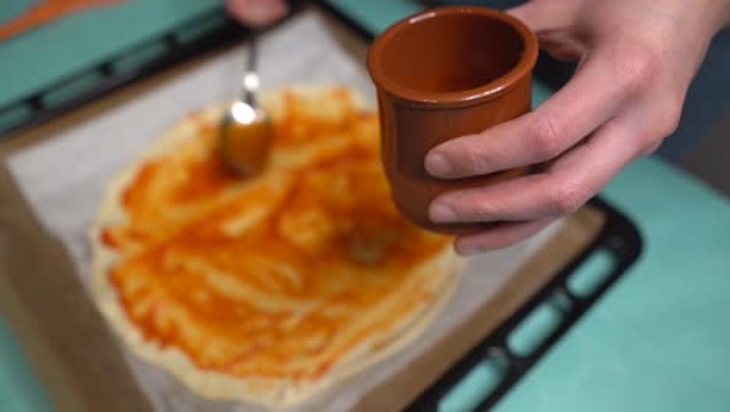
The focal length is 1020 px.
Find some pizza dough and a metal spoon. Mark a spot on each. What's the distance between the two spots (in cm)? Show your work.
Pizza dough: at (267, 255), depth ~ 67.1 cm
Metal spoon: at (247, 125), depth ~ 72.9 cm
Gap in the image plane ~ 9.2 cm
Depth gap = 72.9 - 67.1 = 5.8 cm
Distance = sqrt(gap in the image plane**2 + depth gap**2) = sqrt(9.2**2 + 5.8**2) = 10.9 cm
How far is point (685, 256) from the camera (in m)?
0.630
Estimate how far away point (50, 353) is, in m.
0.596
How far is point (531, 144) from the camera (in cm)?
44.3
